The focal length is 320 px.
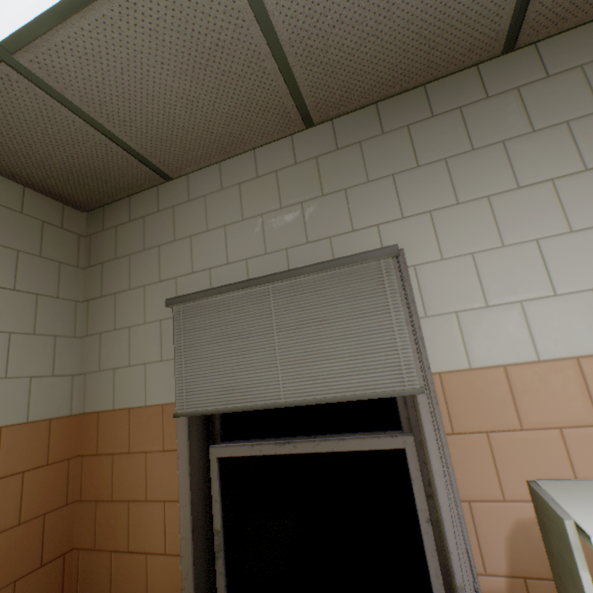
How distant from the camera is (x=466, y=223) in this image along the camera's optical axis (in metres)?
1.49

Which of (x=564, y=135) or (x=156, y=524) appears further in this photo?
(x=156, y=524)

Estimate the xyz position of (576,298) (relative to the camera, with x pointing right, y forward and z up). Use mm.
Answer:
(1123, 1306, -6)

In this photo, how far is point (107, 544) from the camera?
1815 mm

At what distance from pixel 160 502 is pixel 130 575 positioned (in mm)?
410

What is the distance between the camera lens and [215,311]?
5.81ft

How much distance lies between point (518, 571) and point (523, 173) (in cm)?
160

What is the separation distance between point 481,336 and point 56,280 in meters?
2.49

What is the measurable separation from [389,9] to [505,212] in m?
0.98

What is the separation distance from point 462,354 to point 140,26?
1.86 m

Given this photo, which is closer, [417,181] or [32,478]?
[417,181]

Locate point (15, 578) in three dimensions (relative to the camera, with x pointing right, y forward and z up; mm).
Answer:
(-1419, 1612, -1422)

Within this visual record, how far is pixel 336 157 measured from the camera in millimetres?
1783

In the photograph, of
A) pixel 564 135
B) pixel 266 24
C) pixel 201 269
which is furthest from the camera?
pixel 201 269

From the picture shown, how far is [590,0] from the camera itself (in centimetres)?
136

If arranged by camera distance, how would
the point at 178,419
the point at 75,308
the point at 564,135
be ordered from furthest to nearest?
the point at 75,308, the point at 178,419, the point at 564,135

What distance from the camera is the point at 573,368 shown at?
127 centimetres

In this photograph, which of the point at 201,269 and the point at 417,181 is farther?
the point at 201,269

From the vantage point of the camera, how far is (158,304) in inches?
79.2

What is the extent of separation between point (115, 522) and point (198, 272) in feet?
4.92

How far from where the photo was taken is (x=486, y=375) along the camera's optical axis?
1359mm

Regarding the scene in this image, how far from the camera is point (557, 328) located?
131 cm

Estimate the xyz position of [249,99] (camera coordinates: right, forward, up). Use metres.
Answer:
(-0.24, 1.61, 1.00)
